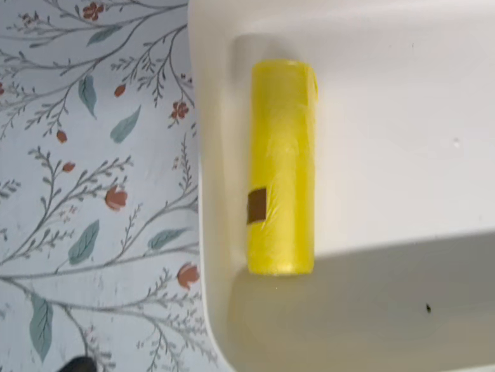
> What width must the gripper clear to close on the yellow roll at 278,196?
4.0 cm.
> Figure out the length of the yellow roll at 278,196.
12.8 cm.
